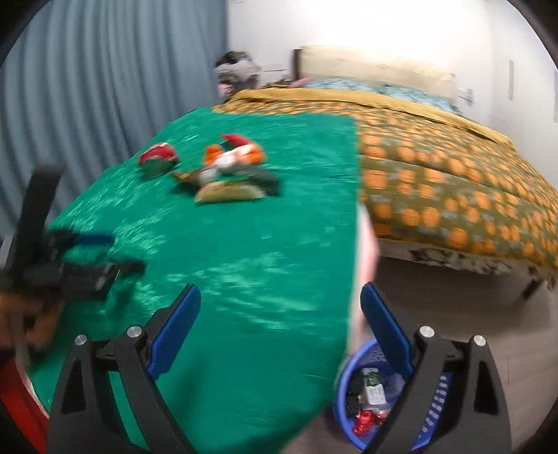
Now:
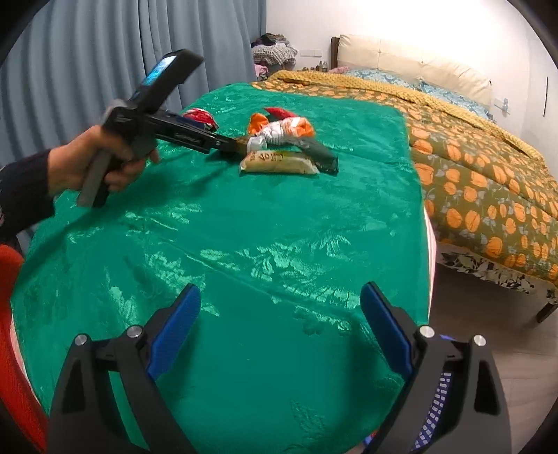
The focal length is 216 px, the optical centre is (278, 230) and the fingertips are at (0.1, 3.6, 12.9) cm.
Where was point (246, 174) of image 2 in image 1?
[202, 204]
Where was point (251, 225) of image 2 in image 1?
[206, 249]
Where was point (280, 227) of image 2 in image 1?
[229, 249]
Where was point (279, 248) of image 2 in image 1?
[227, 267]
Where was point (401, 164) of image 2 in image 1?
[345, 176]
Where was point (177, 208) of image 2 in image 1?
[147, 240]
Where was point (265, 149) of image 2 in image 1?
[217, 181]
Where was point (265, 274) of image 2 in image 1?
[216, 289]
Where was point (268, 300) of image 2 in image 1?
[217, 311]
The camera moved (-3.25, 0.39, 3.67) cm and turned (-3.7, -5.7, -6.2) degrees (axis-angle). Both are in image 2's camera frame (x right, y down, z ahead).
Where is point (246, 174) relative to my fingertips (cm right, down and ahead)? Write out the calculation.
Same point in image 1: (202, 204)
Lens distortion: too large to triangulate
Estimated depth ≈ 25.9 cm
Right of the camera ≈ -4.1 cm
Down from the camera ≈ -7.0 cm
Offset = (right, down, depth) − fingertips = (-4.1, -7.0, 25.9) − (0.1, 3.6, 12.9) = (-4.2, -10.6, 13.0) cm
Between the fingers? no
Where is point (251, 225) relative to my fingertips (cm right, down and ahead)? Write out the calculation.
Same point in image 1: (206, 249)
Lens distortion: too large to triangulate
Estimated depth ≈ 19.0 cm
Right of the camera = (x − centre x) × depth ÷ focal length = (251 − 278) × 19.0 ÷ 216 = -2.4 cm
Down from the camera = (y − centre y) × depth ÷ focal length = (225 − 230) × 19.0 ÷ 216 = -0.4 cm
Offset = (right, down, depth) − fingertips = (-2.4, -0.4, 19.0) − (0.1, 3.6, 12.9) = (-2.5, -4.0, 6.1) cm
Between the fingers? no
